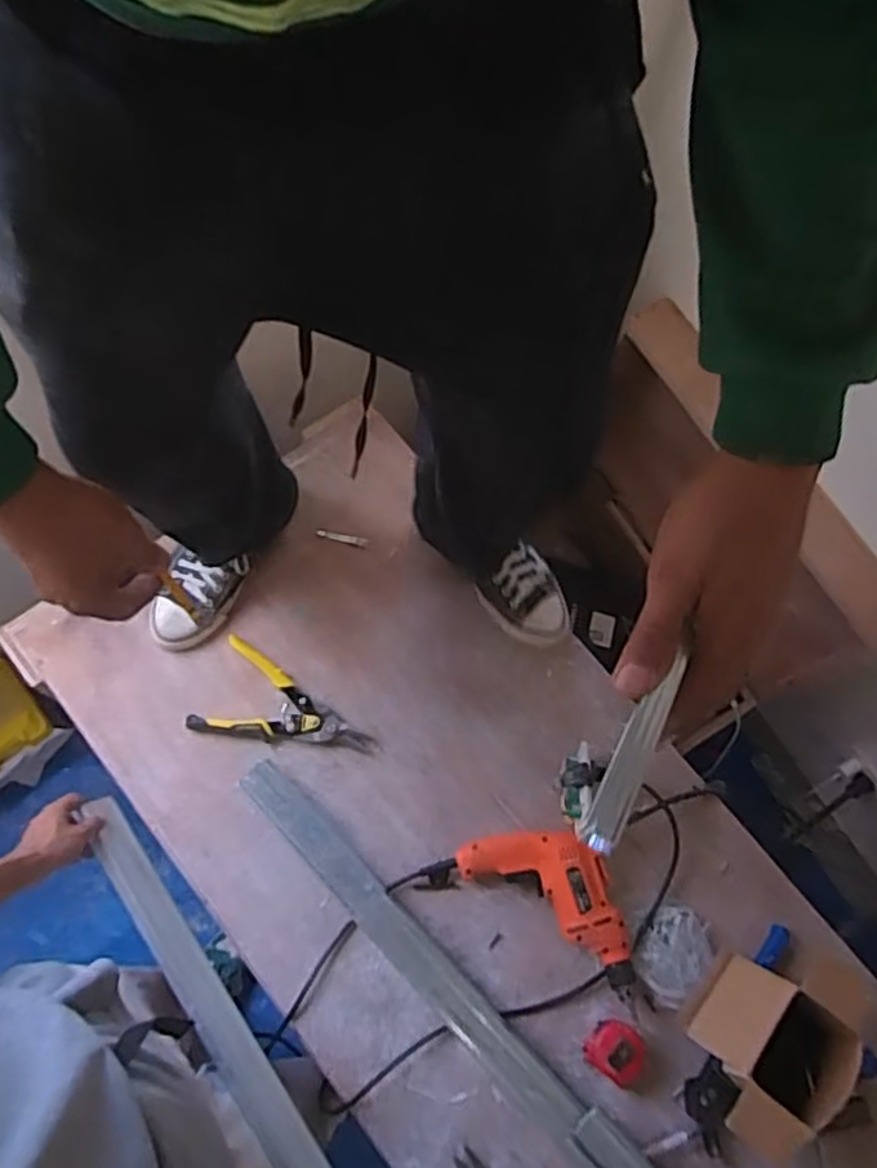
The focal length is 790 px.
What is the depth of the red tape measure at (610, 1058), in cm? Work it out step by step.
Endpoints: (590, 1033), (644, 1071)
Actual size ≈ 7.9 cm
Size in the image = √((644 − 590)² + (1071 − 1033)²) = 66 px
Depth = focal length × actual size ÷ size in the image = 790 × 7.9 ÷ 66 = 94.6 cm
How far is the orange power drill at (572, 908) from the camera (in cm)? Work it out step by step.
Endpoints: (455, 853), (632, 979)
Actual size ≈ 27.7 cm
Size in the image = √((632 − 455)² + (979 − 853)²) = 217 px
Depth = focal length × actual size ÷ size in the image = 790 × 27.7 ÷ 217 = 100.8 cm
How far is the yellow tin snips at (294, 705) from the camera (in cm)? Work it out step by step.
Endpoints: (185, 722), (374, 744)
Actual size ≈ 25.8 cm
Size in the image = √((374 − 185)² + (744 − 722)²) = 190 px
Depth = focal length × actual size ÷ size in the image = 790 × 25.8 ÷ 190 = 107.3 cm
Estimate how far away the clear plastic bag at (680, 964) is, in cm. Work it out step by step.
Endpoints: (702, 919), (655, 1002)
Actual size ≈ 12.0 cm
Size in the image = √((702 − 655)² + (1002 − 919)²) = 95 px
Depth = focal length × actual size ÷ size in the image = 790 × 12.0 ÷ 95 = 99.8 cm
